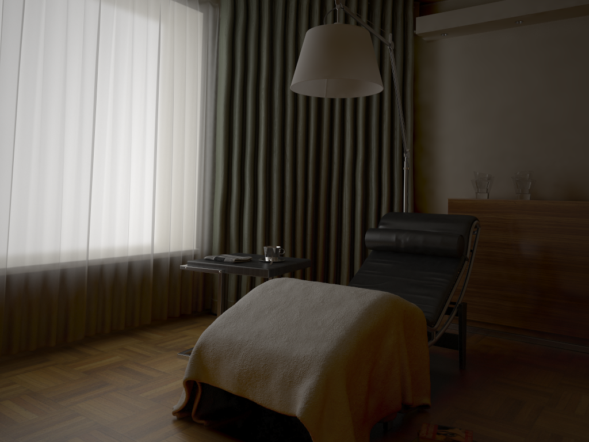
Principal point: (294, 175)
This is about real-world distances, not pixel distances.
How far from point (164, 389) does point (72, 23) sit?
6.72ft

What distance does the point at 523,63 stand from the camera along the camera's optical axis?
3702 mm

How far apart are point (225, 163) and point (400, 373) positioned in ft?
7.07

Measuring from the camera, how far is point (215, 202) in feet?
12.3

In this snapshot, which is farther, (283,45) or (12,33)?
(283,45)

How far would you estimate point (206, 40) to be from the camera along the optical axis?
373cm

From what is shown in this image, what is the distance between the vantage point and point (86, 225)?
293 centimetres

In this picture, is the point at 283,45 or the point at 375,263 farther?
the point at 283,45

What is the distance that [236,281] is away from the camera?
12.1ft

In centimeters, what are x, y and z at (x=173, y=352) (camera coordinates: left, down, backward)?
(67, 99, -283)

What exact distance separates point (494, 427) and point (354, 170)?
2.25 metres

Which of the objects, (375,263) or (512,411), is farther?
(375,263)

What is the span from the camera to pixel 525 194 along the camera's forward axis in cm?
336

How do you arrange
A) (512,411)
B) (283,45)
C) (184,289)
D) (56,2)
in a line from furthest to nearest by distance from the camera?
1. (283,45)
2. (184,289)
3. (56,2)
4. (512,411)

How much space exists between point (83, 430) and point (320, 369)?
3.15ft

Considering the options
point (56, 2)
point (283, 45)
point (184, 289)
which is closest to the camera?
point (56, 2)

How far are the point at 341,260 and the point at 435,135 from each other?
1246 mm

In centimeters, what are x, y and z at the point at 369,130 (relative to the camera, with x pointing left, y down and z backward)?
(-58, -35, -395)

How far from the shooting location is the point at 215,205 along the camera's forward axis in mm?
3738

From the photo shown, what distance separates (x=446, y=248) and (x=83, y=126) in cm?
215

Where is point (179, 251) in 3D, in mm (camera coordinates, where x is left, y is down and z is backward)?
(788, 521, -3489)

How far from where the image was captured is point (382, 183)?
3913mm

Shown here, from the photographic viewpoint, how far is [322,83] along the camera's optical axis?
266 centimetres
